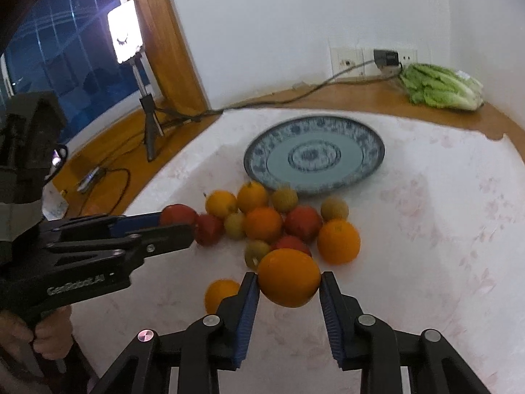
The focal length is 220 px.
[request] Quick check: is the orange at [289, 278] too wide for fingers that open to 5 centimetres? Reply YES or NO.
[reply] NO
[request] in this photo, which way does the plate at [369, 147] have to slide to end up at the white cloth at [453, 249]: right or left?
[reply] Right
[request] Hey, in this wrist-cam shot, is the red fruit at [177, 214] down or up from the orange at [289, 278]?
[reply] Up
